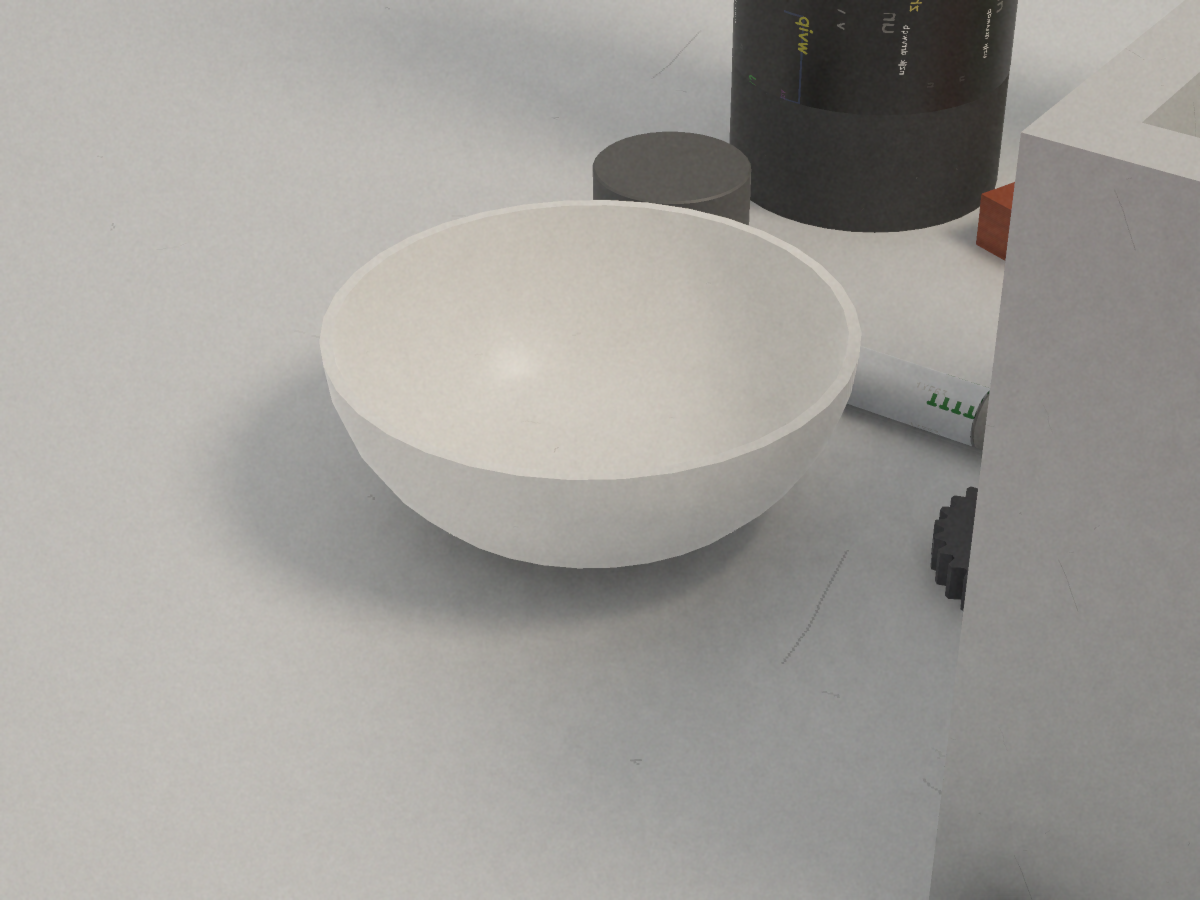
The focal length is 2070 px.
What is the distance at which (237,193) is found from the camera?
2.202 ft

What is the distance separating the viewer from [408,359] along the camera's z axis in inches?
21.28

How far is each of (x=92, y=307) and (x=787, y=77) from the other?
0.22m

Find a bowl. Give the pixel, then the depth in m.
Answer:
(590, 376), 0.561 m

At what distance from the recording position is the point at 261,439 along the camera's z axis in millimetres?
554

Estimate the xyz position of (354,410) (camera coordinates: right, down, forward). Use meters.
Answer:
(-0.056, -0.009, 0.474)

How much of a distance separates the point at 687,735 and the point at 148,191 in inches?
12.19

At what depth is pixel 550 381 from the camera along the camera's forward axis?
1.837ft

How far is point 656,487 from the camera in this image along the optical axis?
0.45 meters

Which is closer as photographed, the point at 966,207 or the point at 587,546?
the point at 587,546

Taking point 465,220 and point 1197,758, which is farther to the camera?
point 465,220

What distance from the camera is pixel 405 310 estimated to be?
1.777ft

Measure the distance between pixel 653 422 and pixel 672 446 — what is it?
0.038ft

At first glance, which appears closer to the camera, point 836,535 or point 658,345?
point 836,535

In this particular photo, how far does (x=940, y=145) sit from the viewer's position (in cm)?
63.5

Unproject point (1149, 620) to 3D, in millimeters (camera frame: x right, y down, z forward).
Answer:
(92, 29, 347)

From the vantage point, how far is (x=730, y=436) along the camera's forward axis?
54.0cm

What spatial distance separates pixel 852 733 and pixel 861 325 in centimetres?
17.6
